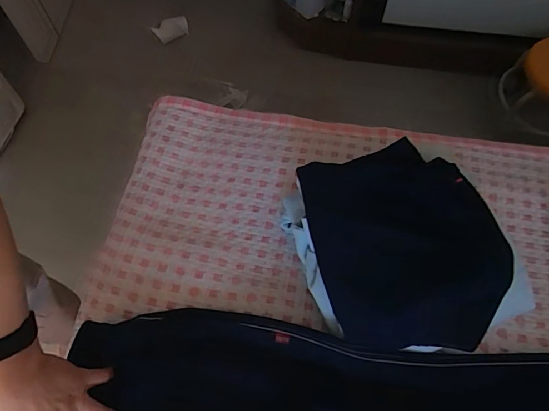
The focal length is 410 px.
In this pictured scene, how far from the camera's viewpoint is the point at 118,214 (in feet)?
2.077

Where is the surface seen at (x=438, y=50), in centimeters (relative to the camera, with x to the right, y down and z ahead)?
(56.7, -53.8, 142.5)

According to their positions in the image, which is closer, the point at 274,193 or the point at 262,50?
the point at 274,193

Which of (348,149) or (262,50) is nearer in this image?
(348,149)

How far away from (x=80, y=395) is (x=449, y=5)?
142.7 centimetres

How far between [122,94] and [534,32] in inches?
53.72

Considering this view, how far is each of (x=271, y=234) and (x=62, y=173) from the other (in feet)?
3.559

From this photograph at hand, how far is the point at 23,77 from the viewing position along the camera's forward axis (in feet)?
4.963

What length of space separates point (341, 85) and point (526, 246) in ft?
3.234

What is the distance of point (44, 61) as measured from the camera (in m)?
1.479

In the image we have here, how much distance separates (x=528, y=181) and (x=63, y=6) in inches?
62.43

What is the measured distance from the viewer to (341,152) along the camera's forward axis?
69.1 cm

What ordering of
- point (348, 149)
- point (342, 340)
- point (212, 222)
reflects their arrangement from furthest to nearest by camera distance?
point (348, 149) > point (212, 222) > point (342, 340)

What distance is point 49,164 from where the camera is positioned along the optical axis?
1410 mm

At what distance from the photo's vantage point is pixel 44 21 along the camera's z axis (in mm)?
1405

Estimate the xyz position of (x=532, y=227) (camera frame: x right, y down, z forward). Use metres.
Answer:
(0.397, 0.035, 0.633)

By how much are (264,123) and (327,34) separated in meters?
0.906

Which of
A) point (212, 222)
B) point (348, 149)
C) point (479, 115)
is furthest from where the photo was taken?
point (479, 115)

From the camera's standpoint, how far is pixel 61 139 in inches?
56.11

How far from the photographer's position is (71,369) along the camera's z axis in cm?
45.0

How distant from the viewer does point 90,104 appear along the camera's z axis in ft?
4.738

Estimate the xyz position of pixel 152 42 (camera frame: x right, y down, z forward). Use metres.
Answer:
(-0.446, -0.596, 1.503)

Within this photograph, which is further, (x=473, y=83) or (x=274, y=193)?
(x=473, y=83)
